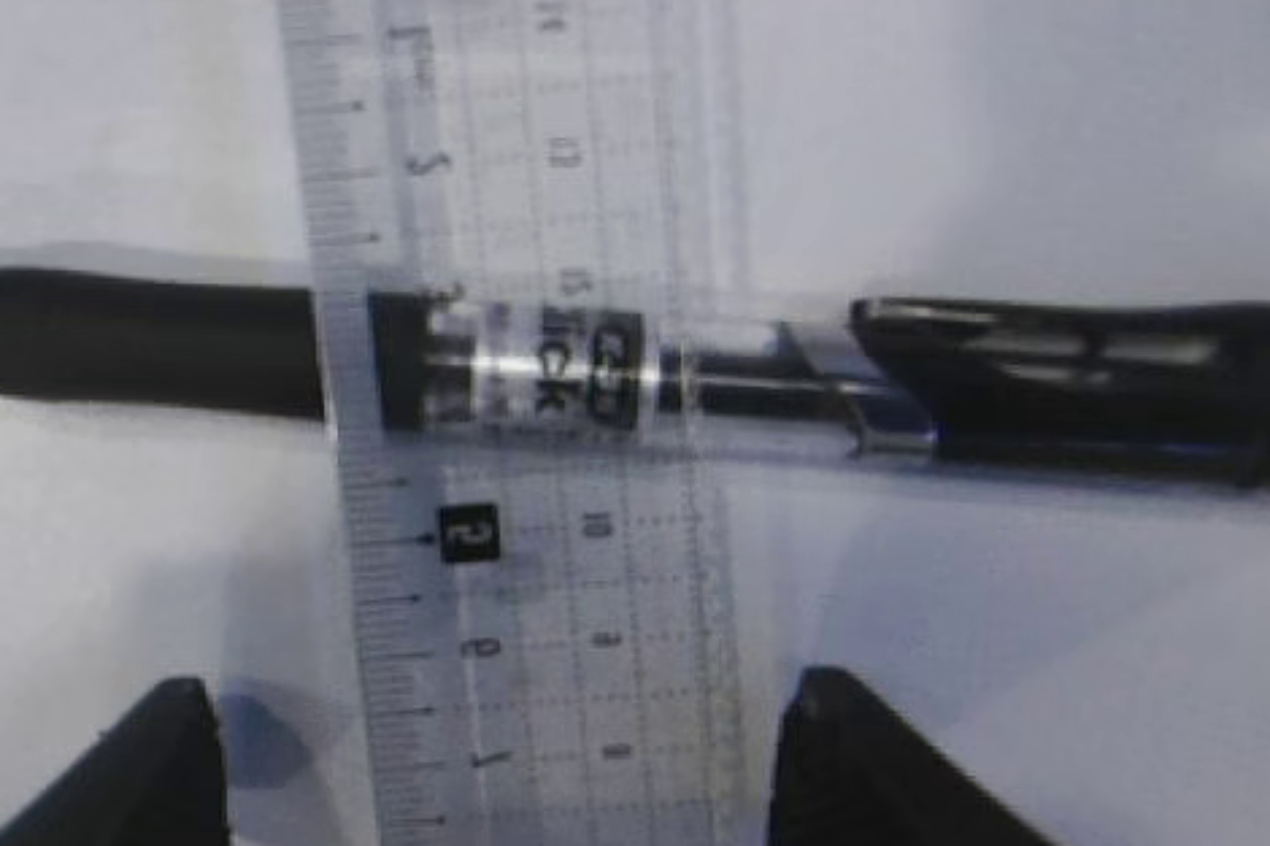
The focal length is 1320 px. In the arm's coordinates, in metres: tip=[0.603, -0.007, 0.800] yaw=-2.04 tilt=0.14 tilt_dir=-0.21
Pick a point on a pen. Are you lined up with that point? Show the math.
Pen: pixel (1236, 393)
Spot straight below the gripper: (491, 713)
Error right in the image: about 0.060 m
Error up in the image: about 0.032 m
Image right, in the arm's axes = (cos(yaw), sin(yaw)) = (cos(-2.04), sin(-2.04)) = (-0.452, -0.892)
Image up, in the arm's axes = (-sin(yaw), cos(yaw)) = (0.892, -0.452)
Move = error right * image right + error up * image up = 0.060 * (-0.452, -0.892) + 0.032 * (0.892, -0.452) = (0.001, -0.068) m
Target = tip + move = (0.603, -0.007) + (0.001, -0.068) = (0.604, -0.075) m
Length of the move = sqrt(0.001^2 + (-0.068)^2) = 0.068 m
Lined up (within 0.02 m)? 0.068 >= 0.02, so no
